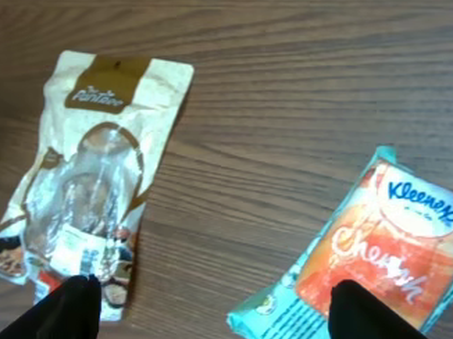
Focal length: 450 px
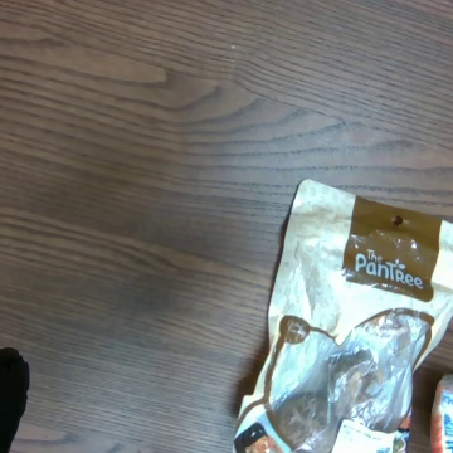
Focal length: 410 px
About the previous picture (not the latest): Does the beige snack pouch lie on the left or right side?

Left

